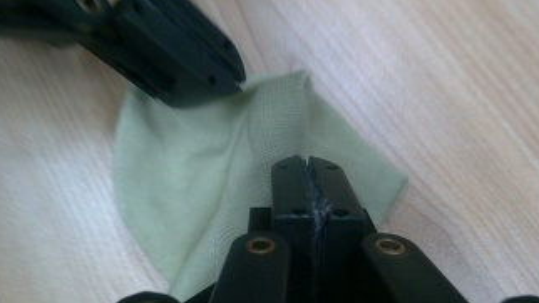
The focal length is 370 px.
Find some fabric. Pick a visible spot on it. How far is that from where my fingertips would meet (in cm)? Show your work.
Where the fingertips would meet: at (296, 193), depth: about 11.2 cm
Fabric: at (198, 153), depth: about 12.6 cm
Ahead = object depth - fingertip depth = 12.6 - 11.2 = 1.4 cm
Right of the fingertips: about -3.3 cm
Down from the fingertips: about -1.3 cm
Distance = sqrt(ahead^2 + right^2 + down^2) = sqrt(1.4^2 + (-3.3)^2 + (-1.3)^2) = 3.8 cm
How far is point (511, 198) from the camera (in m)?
0.13
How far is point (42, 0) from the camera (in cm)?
7.8
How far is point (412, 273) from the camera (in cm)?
6.1
